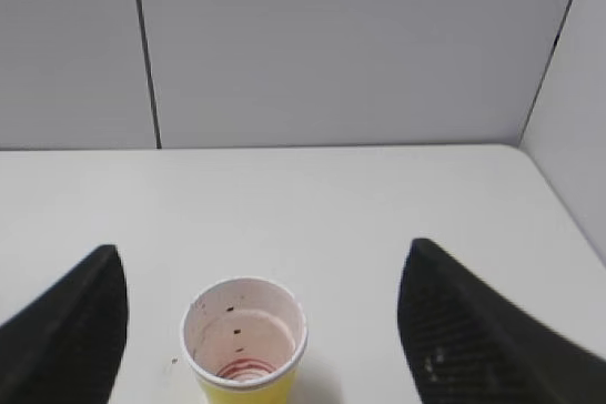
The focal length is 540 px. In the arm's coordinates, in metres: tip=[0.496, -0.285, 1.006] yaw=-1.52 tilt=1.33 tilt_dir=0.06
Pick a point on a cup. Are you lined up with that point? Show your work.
Cup: pixel (243, 367)
Spot straight below the gripper: below the image
Error right in the image ≈ -0.021 m
Error up in the image ≈ 0.121 m
Image right, in the arm's axes = (cos(yaw), sin(yaw)) = (cos(-1.52), sin(-1.52)) = (0.051, -0.999)
Image up, in the arm's axes = (-sin(yaw), cos(yaw)) = (0.999, 0.051)
Move = error right · image right + error up · image up = -0.021 · (0.051, -0.999) + 0.121 · (0.999, 0.051) = (0.120, 0.027) m
Target = tip + move = (0.496, -0.285) + (0.120, 0.027) = (0.616, -0.258) m
Distance to move = √(0.120² + 0.027²) = 0.123 m
Lined up (within 0.02 m)? 0.123 ≥ 0.02, so no
